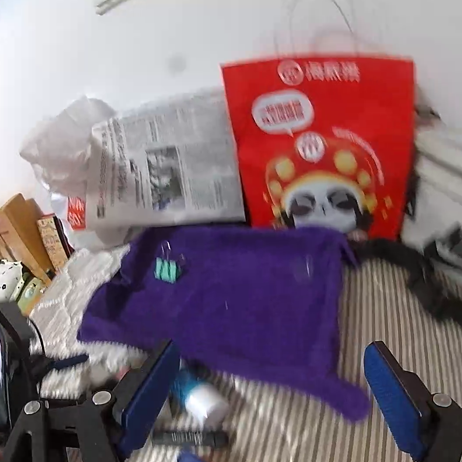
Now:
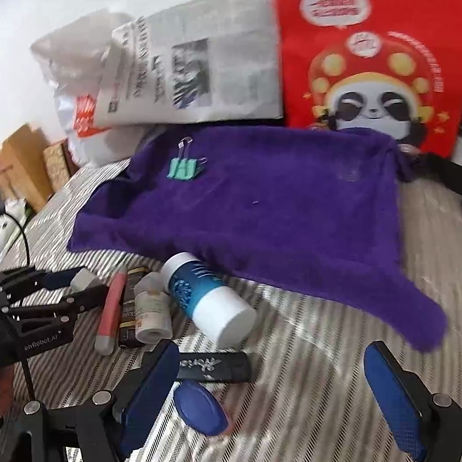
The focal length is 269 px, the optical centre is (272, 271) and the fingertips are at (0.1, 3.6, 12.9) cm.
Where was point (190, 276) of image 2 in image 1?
[180, 377]
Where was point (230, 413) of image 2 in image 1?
out of view
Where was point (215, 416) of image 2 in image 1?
out of view
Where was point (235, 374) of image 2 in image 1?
[217, 443]
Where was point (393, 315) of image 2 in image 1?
[328, 398]
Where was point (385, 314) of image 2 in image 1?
[323, 398]
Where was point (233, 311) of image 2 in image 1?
[212, 402]
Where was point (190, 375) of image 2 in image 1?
[187, 445]
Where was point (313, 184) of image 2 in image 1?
[273, 284]
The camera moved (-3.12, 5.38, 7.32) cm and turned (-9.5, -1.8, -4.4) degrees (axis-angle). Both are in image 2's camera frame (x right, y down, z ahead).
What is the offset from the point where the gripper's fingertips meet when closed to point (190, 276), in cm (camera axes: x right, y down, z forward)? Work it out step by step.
In image 1: (180, 377)
Lens distortion: too large to triangulate
Depth by eye ≈ 18.2 cm
Right of the camera ≈ -5.7 cm
Down from the camera ≈ 0.4 cm
Offset = (right, down, depth) - fingertips = (-5.7, 0.4, 18.2) - (0.1, 3.6, 12.9) = (-5.8, -3.2, 5.3) cm
Would closing now pinch that exact spot? no
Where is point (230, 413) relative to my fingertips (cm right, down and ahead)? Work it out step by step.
In image 1: out of view, so can't triangulate
Depth by eye ≈ 15.4 cm
Right of the camera ≈ -2.7 cm
Down from the camera ≈ 9.1 cm
Offset = (right, down, depth) - fingertips = (-2.7, 9.1, 15.4) - (0.1, 3.6, 12.9) = (-2.8, 5.5, 2.5) cm
Would closing now pinch that exact spot? no
